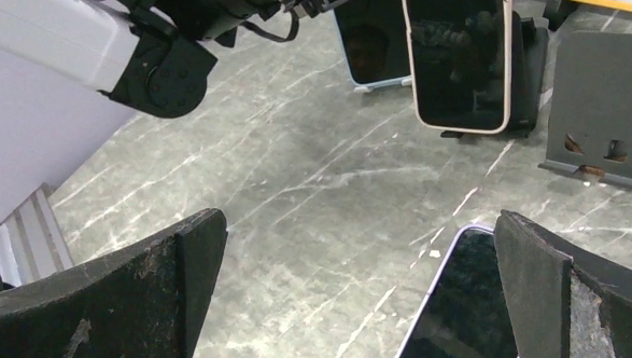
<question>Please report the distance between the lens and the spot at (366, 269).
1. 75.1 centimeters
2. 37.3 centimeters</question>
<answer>2</answer>
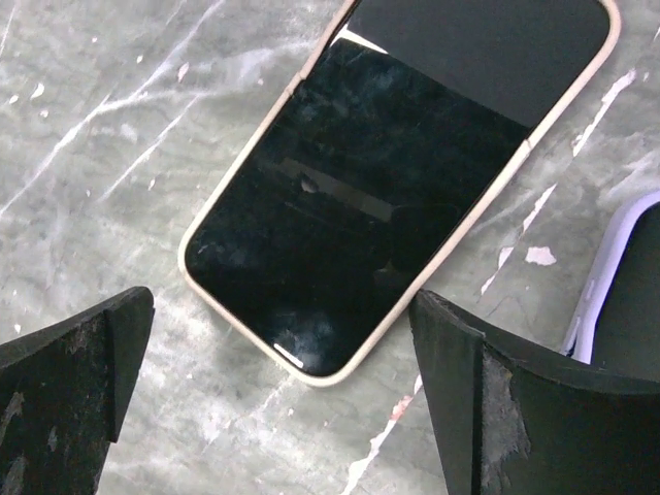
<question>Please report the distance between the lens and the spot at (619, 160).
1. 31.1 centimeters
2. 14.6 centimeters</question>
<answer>2</answer>
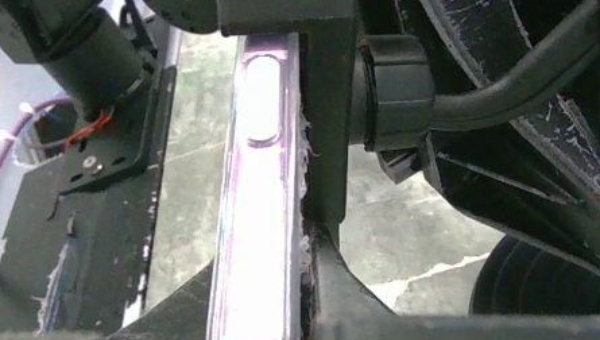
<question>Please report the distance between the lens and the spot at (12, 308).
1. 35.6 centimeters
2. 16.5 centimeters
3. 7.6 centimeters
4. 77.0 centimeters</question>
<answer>1</answer>
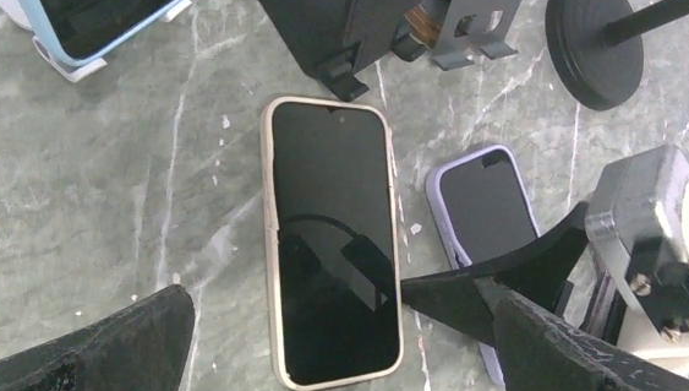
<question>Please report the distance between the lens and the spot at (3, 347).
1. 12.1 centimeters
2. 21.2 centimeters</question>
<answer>2</answer>
